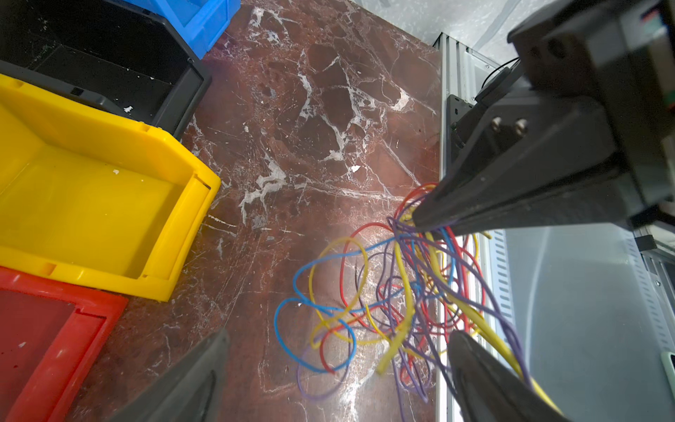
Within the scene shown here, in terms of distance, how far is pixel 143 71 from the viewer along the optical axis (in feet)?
0.968

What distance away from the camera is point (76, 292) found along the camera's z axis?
16.6 cm

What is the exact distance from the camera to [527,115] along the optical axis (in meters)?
0.104

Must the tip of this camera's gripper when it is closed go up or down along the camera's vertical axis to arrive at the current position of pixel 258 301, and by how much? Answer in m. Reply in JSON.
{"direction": "down", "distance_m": 0.041}

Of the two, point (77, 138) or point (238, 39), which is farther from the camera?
point (238, 39)

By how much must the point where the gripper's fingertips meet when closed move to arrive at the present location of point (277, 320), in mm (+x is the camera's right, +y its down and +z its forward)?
(-62, 59, 153)

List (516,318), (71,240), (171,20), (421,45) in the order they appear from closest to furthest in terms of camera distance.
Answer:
(71,240), (171,20), (516,318), (421,45)

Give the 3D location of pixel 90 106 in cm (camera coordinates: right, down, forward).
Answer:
(-20.5, -8.1, 19.6)

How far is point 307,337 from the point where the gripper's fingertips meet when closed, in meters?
0.177

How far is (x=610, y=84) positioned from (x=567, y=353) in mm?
444

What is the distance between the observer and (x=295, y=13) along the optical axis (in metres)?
0.443

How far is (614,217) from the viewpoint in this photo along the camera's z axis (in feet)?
0.300

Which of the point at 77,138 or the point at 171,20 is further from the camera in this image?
the point at 171,20

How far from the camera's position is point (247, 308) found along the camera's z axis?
244 mm

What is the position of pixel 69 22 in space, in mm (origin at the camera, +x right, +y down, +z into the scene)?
(-291, -191, 257)

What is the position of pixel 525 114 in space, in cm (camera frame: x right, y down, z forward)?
(8.4, -3.9, 10.5)

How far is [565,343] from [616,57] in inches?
17.72

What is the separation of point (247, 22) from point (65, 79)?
0.840ft

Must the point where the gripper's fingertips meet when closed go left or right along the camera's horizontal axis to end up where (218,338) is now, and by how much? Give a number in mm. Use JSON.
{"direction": "left", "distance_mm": 45}

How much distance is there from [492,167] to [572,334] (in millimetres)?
445

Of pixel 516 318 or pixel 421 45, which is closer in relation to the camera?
pixel 516 318

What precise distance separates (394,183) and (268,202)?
193 mm

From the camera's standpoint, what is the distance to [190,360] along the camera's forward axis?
0.252 ft

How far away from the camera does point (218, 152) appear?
29.6cm

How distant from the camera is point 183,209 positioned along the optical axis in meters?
0.220

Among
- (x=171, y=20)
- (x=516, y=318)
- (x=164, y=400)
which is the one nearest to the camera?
(x=164, y=400)

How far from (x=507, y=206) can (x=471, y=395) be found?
7.3 cm
